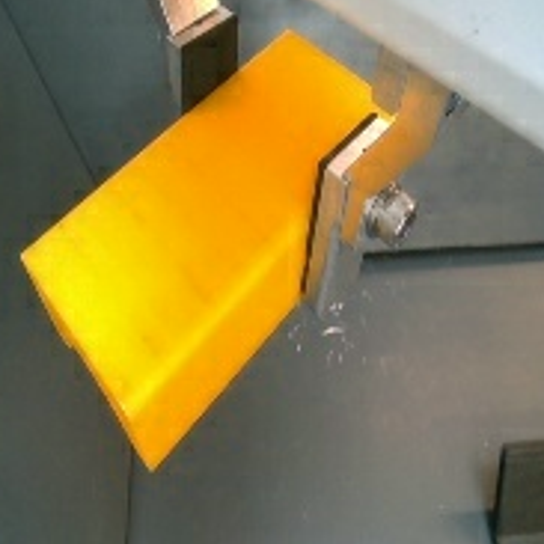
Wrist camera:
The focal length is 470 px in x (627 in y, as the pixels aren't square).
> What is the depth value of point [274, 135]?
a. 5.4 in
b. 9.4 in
a
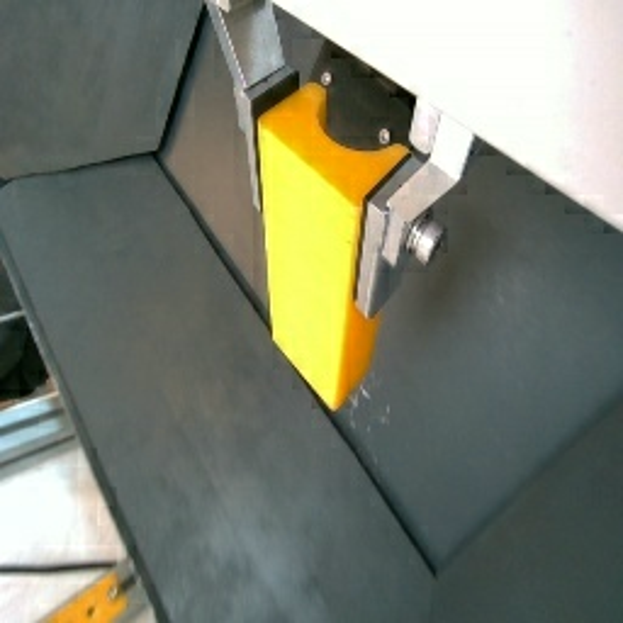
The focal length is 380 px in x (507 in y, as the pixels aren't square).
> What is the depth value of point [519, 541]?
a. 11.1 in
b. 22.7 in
a
